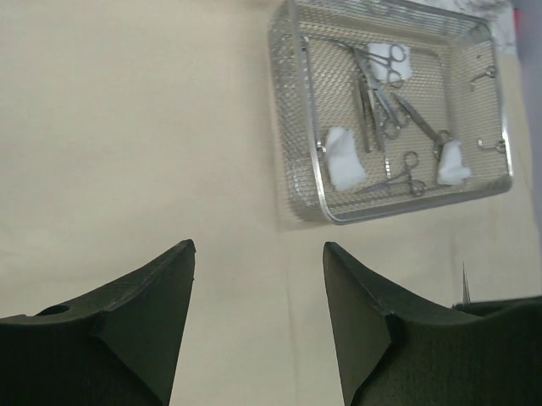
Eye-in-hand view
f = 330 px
**distance camera the spot at (260, 29)
Round it.**
37 cm

**Please tell me the depth of the spot at (227, 155) as seen from the camera. Round it.**
35 cm

**Is the spot at (357, 271) further away from the camera than the spot at (11, 311)? Answer yes or no.**
No

**From the camera, how far is the spot at (100, 128)? Round it.**
29 cm

**What distance separates the spot at (8, 133) from the spot at (227, 155)? Round it.**
18 cm

